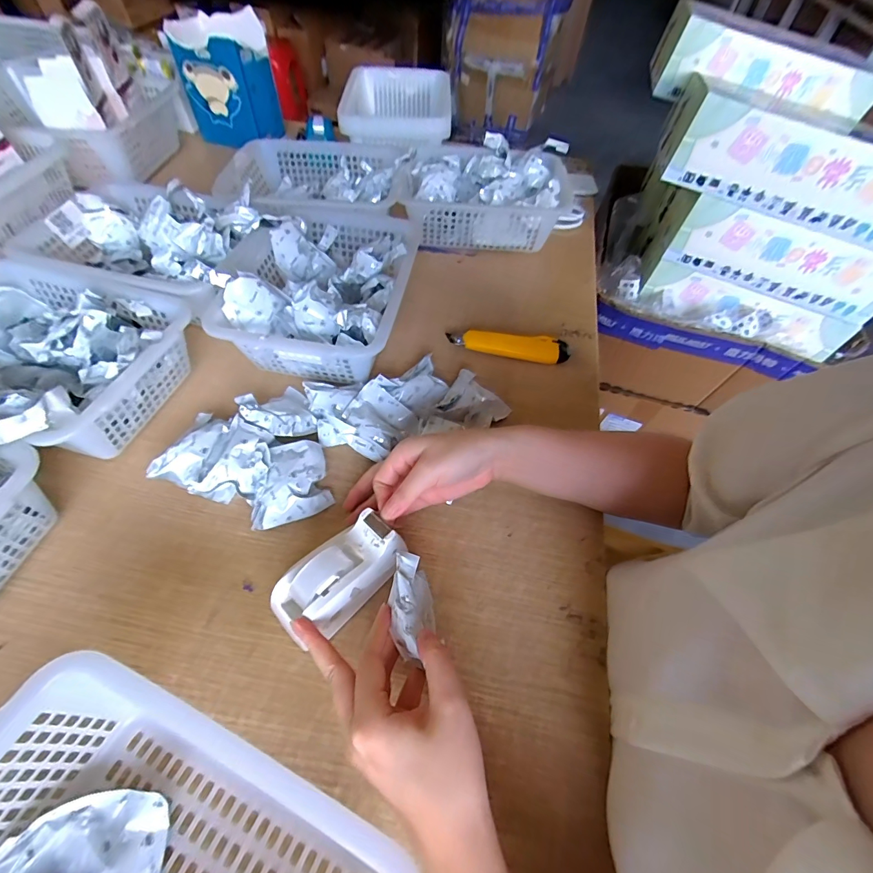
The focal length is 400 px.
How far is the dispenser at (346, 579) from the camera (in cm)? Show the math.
Opposite edges: (388, 526), (284, 630)
Physical span ≈ 12.0 cm
Span in the image = √((388 − 284)² + (630 − 526)²) = 147 px
Distance = focal length × physical span ÷ span in the image = 400 × 12.0 ÷ 147 = 32.7 cm
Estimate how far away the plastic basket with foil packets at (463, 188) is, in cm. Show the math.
Opposite edges: (401, 197), (572, 199)
Physical span ≈ 27.6 cm
Span in the image = √((572 − 401)² + (199 − 197)²) = 171 px
Distance = focal length × physical span ÷ span in the image = 400 × 27.6 ÷ 171 = 64.6 cm
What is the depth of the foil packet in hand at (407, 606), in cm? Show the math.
Opposite edges: (404, 551), (417, 662)
Physical span ≈ 8.3 cm
Span in the image = √((417 − 404)² + (662 − 551)²) = 112 px
Distance = focal length × physical span ÷ span in the image = 400 × 8.3 ÷ 112 = 29.6 cm
